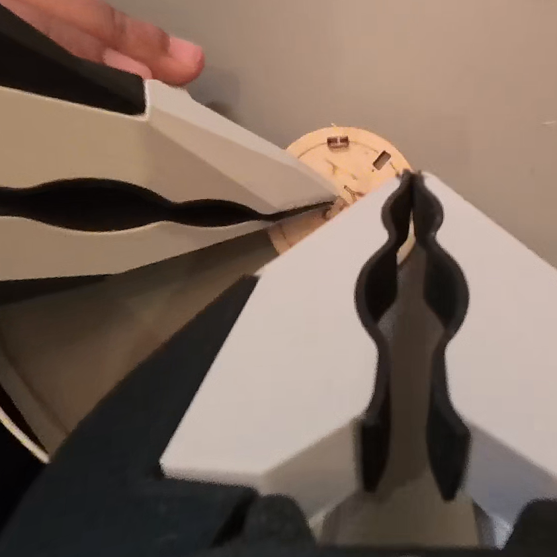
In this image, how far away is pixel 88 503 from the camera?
2.80 inches

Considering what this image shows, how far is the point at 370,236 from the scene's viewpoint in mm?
104

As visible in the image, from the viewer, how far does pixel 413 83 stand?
0.162 meters

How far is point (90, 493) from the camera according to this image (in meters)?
0.072

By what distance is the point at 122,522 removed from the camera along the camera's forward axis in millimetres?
68
